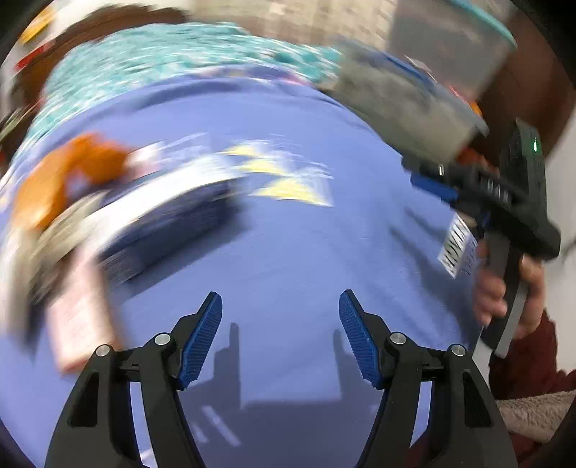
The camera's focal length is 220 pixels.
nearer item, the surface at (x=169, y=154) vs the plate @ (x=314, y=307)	Plate not visible
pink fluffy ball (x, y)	Not visible
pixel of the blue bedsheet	(x=288, y=252)
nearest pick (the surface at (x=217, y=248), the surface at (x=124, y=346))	surface at (x=124, y=346)
